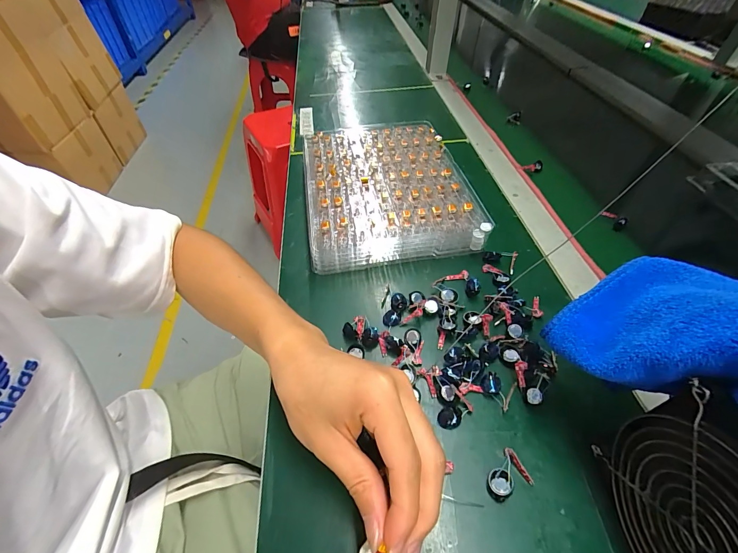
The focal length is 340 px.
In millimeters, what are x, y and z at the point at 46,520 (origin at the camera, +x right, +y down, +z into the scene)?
(-260, 197, 271)

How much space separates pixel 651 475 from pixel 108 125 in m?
2.522

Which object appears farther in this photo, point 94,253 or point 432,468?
point 94,253

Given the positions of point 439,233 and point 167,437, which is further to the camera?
point 167,437

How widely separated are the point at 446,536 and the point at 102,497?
0.323 meters

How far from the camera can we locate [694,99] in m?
0.891

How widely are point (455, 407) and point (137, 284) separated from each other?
11.60 inches

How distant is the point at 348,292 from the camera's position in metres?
0.363

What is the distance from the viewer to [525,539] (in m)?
0.216

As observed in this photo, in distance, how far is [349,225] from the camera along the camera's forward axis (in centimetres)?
36.6

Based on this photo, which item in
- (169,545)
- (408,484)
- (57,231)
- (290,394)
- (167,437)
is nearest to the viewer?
(408,484)

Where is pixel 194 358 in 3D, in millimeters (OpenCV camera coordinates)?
(-587, 277, 1130)

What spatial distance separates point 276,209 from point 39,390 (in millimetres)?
1087

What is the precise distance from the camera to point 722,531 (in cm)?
15.7

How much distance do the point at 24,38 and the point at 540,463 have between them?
7.411 ft

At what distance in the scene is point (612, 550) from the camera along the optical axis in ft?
0.692

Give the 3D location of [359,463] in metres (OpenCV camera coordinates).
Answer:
(-0.005, 0.111, 0.198)

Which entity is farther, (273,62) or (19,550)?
(273,62)

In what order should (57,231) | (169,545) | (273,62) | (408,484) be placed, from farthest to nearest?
(273,62) → (169,545) → (57,231) → (408,484)

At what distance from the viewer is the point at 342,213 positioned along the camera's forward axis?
0.383m

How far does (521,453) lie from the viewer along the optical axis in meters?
0.248

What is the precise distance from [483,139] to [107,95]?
2099 millimetres

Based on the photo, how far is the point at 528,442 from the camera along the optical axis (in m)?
0.252
